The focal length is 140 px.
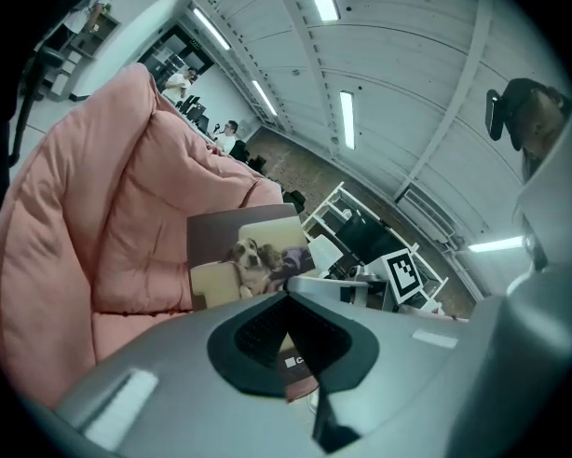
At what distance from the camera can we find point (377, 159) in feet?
8.703

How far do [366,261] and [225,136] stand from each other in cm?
342.2

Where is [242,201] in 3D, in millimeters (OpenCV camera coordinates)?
(-155, -97, 485)

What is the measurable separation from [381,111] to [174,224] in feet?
9.470

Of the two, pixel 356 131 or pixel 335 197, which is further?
pixel 335 197

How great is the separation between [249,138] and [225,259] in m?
6.261

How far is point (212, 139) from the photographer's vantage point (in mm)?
1949

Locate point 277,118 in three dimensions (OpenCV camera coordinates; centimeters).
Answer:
(-30.9, -382.0, 410.2)

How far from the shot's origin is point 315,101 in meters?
2.437

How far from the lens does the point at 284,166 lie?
4.435 m

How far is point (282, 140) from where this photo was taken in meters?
4.670

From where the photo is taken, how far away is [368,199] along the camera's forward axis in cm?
332.8

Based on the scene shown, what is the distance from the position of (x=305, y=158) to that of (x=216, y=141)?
2.997m

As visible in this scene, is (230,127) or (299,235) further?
(230,127)

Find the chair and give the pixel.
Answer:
(110, 229)

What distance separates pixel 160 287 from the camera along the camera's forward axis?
0.277m

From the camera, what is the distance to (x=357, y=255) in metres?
2.489

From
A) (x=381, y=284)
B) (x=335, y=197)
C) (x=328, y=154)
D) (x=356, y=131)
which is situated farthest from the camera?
(x=328, y=154)
